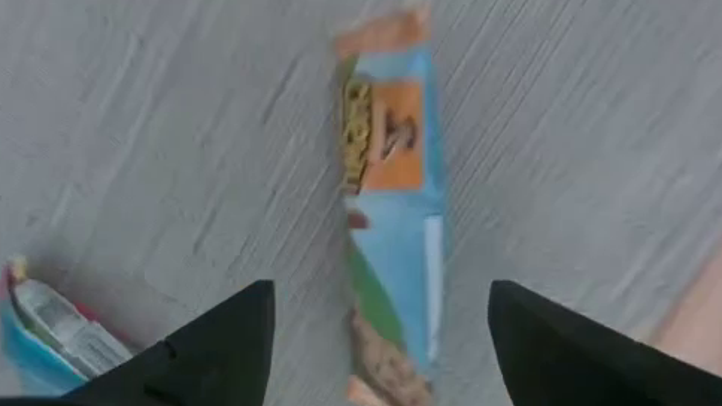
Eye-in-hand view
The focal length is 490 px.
Estimate the true distance between the surface at <190, 281> and the multicolour bar near <390, 281>. [cm] 8.1 cm
30 cm: is the multicolour bar near <390, 281> farther than that from the camera? Answer yes or no. no
How far off is the blue bar near <60, 336> from whoever took this picture? [cm] 18.0 cm
how far between the blue bar near <60, 336> and the surface at <640, 263>
[cm] 22.3 cm
From this vantage point, how far off is the surface at <190, 281>? [cm] 18.8 cm
Say whether the surface at <105, 360> is located less than 7 cm from the camera that shot this. Answer yes or no. no
depth of the surface at <624, 232>
[cm] 18.3 cm
